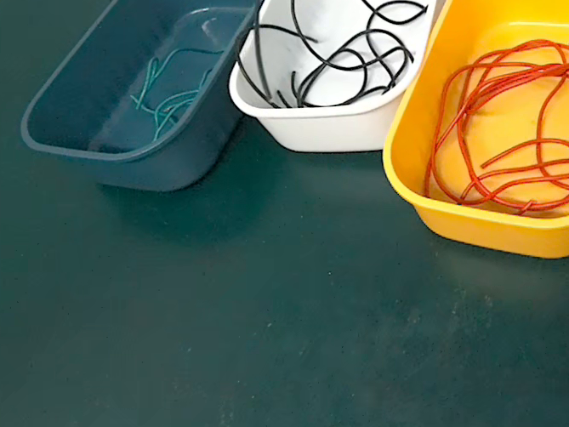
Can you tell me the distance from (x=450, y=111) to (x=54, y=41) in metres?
0.503

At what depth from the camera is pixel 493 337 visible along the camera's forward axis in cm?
35.7

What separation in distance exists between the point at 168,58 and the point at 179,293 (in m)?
0.269

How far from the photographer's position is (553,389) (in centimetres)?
32.6

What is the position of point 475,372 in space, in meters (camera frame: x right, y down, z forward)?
(0.121, 0.096, 0.352)

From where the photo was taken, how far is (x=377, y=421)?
367 mm

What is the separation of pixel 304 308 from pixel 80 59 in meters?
0.325

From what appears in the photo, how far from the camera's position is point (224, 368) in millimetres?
435

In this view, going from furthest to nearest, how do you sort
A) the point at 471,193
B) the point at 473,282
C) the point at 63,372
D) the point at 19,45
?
the point at 19,45 → the point at 63,372 → the point at 471,193 → the point at 473,282

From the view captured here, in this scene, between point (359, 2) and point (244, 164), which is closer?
point (244, 164)

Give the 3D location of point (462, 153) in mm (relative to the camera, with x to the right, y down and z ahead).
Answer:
(138, -43, 427)

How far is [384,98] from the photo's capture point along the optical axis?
0.410 m

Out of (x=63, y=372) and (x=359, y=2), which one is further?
(x=359, y=2)

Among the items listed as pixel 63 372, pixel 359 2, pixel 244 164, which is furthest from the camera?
pixel 359 2

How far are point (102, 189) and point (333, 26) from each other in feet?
0.835

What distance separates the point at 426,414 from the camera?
1.163ft

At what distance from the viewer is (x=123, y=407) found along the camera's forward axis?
1.491ft

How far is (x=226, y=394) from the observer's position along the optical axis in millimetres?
424

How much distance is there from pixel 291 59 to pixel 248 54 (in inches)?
2.33

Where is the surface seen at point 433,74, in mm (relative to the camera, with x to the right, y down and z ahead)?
(115, -102, 429)

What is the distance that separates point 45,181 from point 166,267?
18.3 centimetres

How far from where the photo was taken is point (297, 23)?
1.747ft

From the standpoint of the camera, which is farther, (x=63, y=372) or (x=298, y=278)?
(x=63, y=372)
